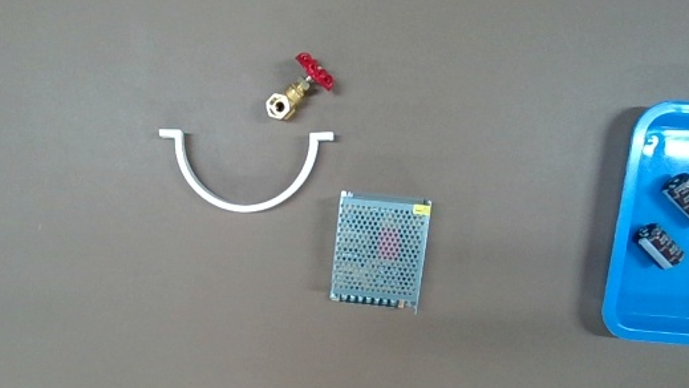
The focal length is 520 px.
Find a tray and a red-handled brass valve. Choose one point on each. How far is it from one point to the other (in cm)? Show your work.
Tray: at (652, 303), depth: about 60.4 cm
Red-handled brass valve: at (280, 106), depth: about 57.9 cm
Gap in the image plane: about 49.3 cm
Depth gap = 60.4 - 57.9 = 2.5 cm
Total distance = sqrt(gap in the image plane^2 + depth gap^2) = sqrt(49.3^2 + 2.5^2) = 49.4 cm
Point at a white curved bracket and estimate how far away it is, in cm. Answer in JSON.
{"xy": [169, 133], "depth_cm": 58.1}
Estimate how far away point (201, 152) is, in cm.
60.6
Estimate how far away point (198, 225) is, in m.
0.620
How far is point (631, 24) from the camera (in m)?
0.556
